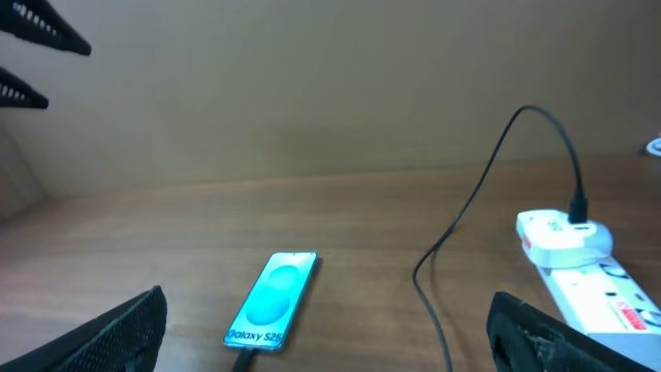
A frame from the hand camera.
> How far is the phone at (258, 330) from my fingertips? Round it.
29 cm
